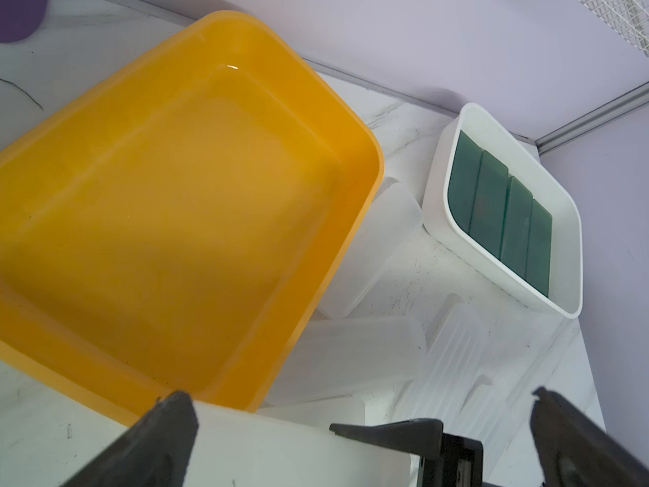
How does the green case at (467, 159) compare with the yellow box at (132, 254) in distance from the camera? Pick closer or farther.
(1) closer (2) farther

2

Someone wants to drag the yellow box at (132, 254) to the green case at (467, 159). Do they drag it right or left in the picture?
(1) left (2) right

2

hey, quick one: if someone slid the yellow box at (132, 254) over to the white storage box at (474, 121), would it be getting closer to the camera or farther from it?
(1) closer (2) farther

2

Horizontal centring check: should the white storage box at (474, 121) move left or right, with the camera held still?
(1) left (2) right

1

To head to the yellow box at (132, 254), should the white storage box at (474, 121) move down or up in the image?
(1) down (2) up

1

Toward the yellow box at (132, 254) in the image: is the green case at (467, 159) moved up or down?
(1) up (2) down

2

